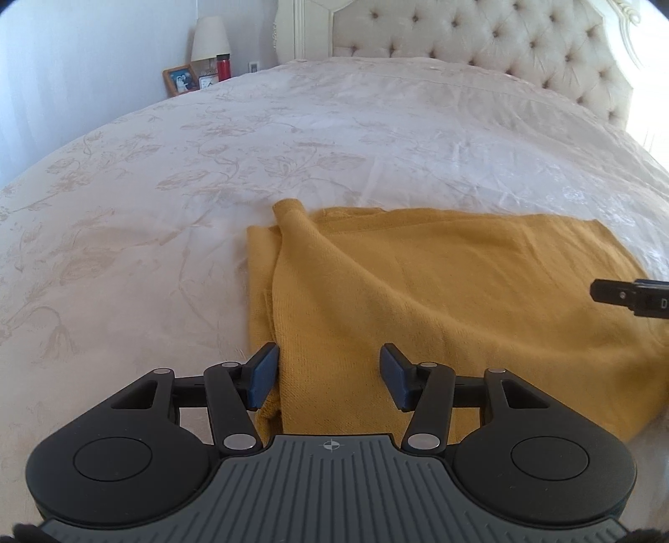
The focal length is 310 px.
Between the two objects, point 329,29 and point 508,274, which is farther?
point 329,29

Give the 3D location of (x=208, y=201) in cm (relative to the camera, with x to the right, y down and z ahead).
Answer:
(-11.6, -7.7, 27.7)

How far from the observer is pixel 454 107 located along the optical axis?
659mm

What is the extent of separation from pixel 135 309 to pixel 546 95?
1.102m

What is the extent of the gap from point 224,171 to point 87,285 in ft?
0.651

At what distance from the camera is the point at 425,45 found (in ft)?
2.892

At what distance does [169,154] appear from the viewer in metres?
0.378

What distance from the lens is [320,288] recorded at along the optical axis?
17.4 cm

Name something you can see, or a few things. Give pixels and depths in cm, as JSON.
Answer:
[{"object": "bed", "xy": [292, 146], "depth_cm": 38.1}, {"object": "mustard-yellow knit garment", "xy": [439, 284], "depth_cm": 20.1}, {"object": "lamp", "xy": [208, 40], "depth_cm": 103.5}]

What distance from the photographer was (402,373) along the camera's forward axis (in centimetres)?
10.3

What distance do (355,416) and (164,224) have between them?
23.4 centimetres

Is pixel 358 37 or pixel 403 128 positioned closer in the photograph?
pixel 403 128

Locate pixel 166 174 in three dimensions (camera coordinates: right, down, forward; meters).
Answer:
(-0.200, -0.131, 0.328)

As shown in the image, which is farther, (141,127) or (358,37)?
(358,37)

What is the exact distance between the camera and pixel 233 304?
19.4 cm

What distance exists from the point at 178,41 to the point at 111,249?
1.550 m

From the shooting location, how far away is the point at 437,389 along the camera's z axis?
85 mm

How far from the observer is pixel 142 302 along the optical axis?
0.191 metres
